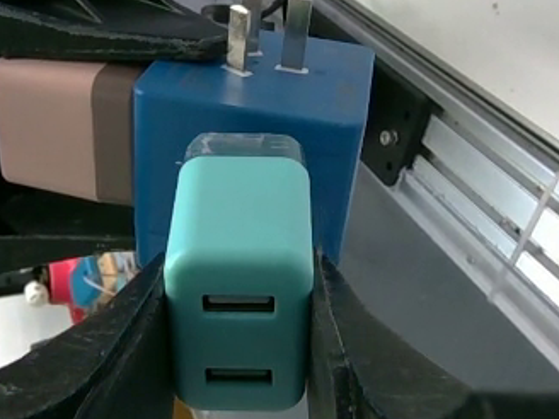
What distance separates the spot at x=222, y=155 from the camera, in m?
0.137m

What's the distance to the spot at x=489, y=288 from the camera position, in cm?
40.0cm

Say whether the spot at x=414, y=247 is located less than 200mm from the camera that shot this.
Nope

